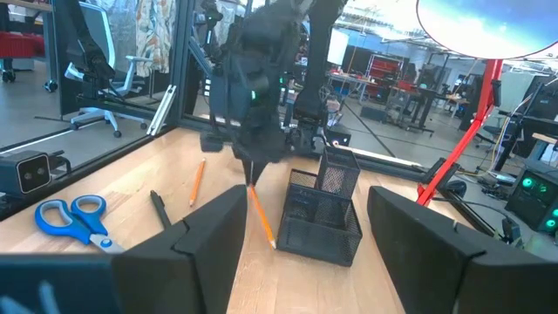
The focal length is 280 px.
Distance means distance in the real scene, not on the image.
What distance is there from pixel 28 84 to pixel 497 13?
508.1 centimetres

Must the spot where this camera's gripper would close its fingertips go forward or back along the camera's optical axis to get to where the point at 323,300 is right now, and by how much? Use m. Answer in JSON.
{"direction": "forward", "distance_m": 0.218}

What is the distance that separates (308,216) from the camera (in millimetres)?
481

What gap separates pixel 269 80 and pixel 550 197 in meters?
3.89

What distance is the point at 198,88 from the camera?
82.2 cm

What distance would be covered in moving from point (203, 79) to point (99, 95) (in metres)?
0.31

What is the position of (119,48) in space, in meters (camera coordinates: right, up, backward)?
(-1.914, 1.288, -3.375)

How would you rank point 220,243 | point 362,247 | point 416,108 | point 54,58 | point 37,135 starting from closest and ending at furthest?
1. point 220,243
2. point 362,247
3. point 37,135
4. point 54,58
5. point 416,108

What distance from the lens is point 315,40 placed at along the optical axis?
1.934ft

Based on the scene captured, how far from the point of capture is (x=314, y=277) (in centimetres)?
35.8

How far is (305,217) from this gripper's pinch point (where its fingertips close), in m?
0.38

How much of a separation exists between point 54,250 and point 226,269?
0.33 m

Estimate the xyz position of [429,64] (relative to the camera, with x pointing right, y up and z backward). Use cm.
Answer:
(230.0, 138.3, -425.2)

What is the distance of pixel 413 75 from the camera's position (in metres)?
4.35

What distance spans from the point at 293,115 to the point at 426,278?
67.1 cm

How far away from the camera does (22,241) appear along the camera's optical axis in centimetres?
31.2

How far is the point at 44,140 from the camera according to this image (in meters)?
2.46

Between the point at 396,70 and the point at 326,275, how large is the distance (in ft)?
15.27

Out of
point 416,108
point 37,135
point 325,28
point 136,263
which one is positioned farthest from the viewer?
point 416,108

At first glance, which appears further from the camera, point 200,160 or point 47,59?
point 47,59

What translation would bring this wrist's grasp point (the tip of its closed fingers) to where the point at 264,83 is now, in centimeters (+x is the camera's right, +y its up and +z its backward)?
(-2.8, 11.3, -26.1)

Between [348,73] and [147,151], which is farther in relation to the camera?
[348,73]

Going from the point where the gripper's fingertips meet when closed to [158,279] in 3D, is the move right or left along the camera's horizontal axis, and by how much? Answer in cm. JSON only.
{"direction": "left", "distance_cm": 3.3}

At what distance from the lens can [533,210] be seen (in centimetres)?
309.5

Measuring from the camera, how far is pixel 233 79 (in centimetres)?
35.7

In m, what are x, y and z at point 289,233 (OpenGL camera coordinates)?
(0.015, -0.107, -0.390)

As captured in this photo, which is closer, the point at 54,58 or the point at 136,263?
the point at 136,263
